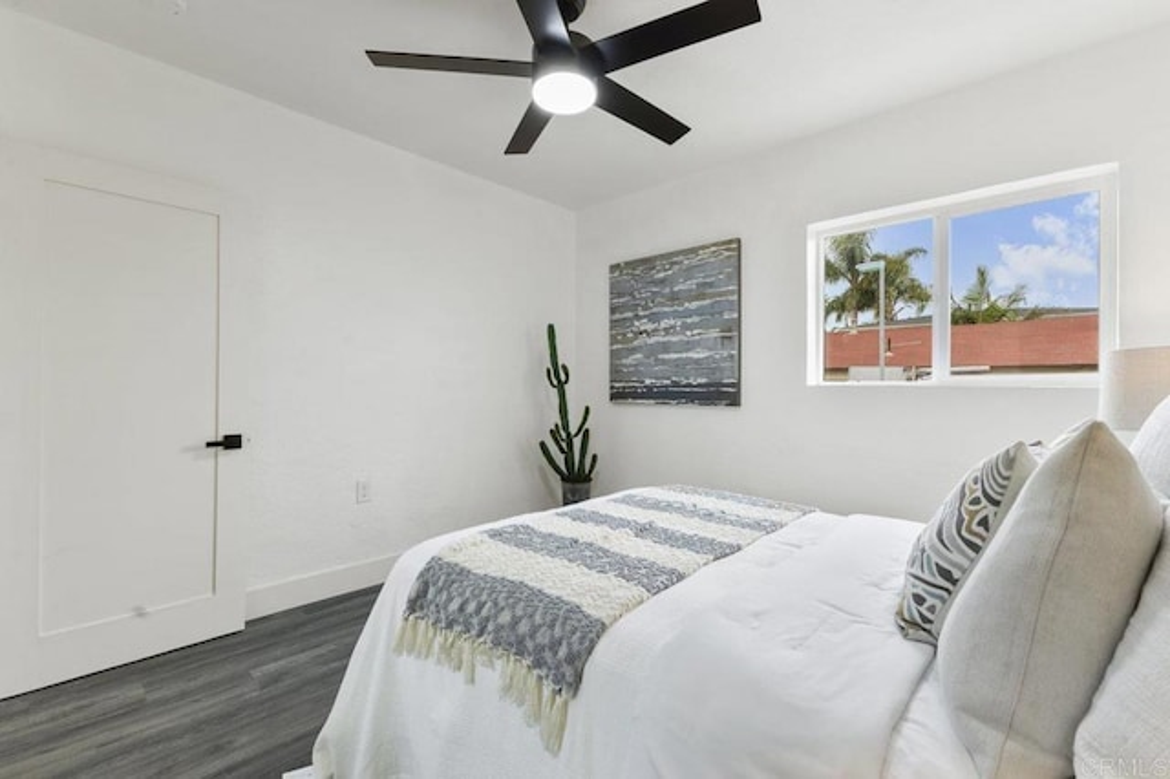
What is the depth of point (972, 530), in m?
1.005
